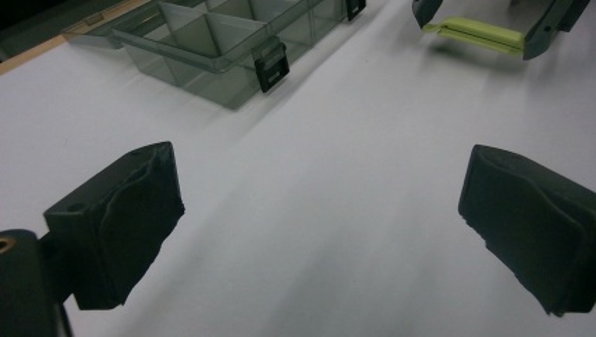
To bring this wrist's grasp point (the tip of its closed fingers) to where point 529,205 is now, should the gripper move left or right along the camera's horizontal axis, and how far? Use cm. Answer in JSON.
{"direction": "right", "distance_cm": 4.8}

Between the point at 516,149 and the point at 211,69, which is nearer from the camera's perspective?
the point at 516,149

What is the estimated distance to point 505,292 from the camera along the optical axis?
11.7cm

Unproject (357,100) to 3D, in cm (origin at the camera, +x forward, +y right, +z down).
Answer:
(20.6, 4.0, -4.6)

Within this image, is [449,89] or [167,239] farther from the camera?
[449,89]

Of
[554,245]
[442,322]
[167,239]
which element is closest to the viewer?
[554,245]

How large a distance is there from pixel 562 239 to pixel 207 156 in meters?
0.171

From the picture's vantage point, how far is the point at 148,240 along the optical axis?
77 mm

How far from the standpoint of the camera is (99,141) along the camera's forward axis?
216mm

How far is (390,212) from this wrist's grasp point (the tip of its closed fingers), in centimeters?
6.1

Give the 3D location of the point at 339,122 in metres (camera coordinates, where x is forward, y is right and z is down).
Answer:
(0.193, 0.026, -0.029)

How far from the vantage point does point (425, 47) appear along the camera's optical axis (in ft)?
0.778

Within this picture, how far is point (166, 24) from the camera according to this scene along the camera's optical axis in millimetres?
274

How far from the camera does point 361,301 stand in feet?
0.400

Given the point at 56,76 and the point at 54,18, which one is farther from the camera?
the point at 54,18

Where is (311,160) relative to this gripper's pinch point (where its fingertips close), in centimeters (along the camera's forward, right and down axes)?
(6.8, 0.3, 0.0)

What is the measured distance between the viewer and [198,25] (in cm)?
23.2

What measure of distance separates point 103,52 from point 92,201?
320 mm

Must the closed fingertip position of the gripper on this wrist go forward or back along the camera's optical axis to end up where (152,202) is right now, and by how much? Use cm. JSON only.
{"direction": "back", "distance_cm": 2.9}

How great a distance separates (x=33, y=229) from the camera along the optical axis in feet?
0.557

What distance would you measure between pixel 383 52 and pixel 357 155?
0.369 ft

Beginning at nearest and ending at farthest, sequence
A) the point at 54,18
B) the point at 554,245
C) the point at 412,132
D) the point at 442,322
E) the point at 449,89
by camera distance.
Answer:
the point at 554,245
the point at 442,322
the point at 412,132
the point at 449,89
the point at 54,18

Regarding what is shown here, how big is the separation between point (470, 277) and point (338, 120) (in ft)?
0.372

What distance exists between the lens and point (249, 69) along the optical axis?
8.03 inches

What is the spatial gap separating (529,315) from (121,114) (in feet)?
0.886

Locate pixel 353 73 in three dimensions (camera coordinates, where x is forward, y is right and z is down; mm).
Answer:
(227, 41, -71)

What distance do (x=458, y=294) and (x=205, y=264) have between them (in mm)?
108
